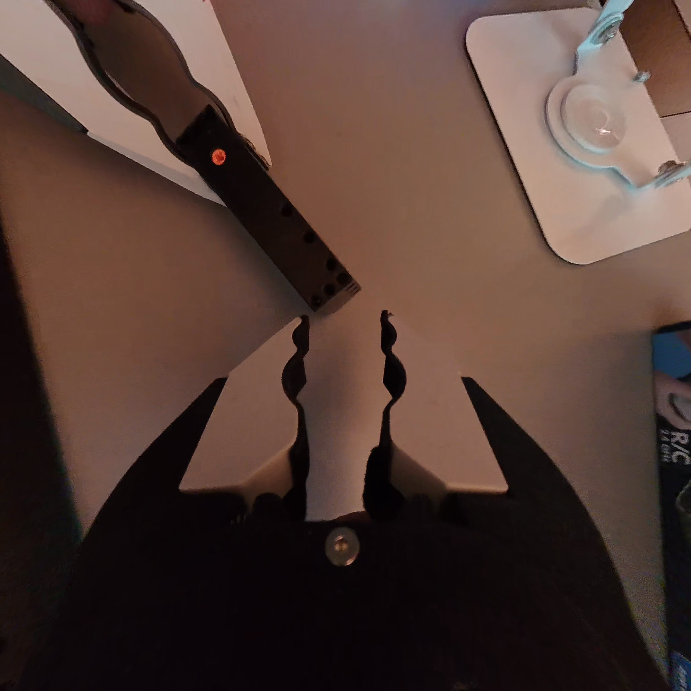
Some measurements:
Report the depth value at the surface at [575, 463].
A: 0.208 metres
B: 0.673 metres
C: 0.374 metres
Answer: A
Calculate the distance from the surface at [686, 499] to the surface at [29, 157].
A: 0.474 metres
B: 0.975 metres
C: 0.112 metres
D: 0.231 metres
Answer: A
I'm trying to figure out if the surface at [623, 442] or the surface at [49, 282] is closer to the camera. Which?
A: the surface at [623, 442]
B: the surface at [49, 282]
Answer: B
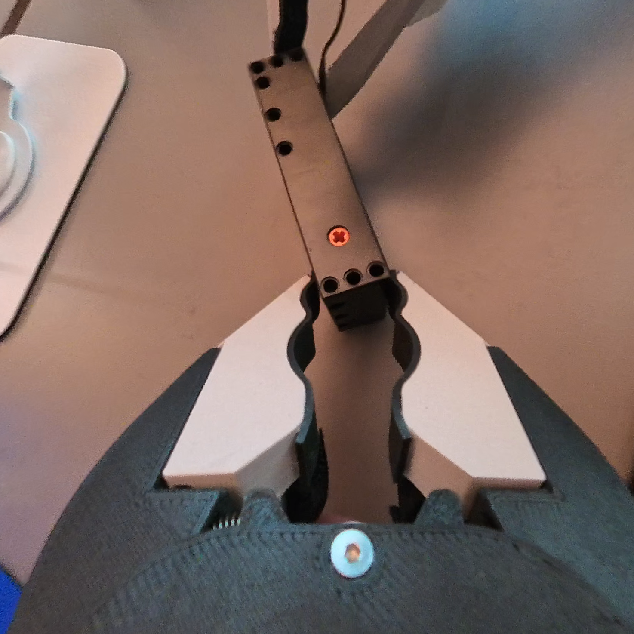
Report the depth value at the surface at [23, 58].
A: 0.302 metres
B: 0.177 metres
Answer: A
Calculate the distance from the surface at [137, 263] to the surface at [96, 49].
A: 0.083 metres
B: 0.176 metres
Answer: B
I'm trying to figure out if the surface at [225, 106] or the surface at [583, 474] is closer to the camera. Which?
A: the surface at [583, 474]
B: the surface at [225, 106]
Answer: A
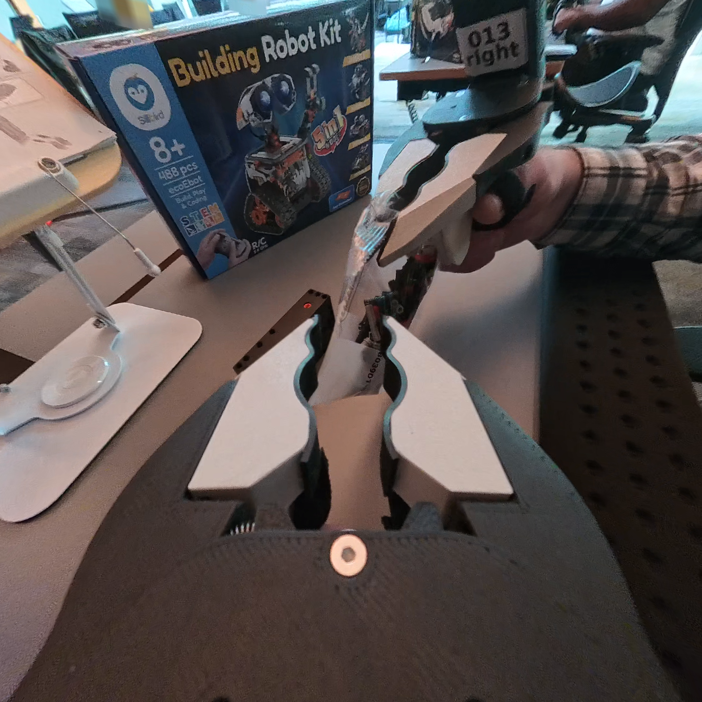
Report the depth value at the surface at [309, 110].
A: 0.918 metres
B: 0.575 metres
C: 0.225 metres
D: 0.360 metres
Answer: D
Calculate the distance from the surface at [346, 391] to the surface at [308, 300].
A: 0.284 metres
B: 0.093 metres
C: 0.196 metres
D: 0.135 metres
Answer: D
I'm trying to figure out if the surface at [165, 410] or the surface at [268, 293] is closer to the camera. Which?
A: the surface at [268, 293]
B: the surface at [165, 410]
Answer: B
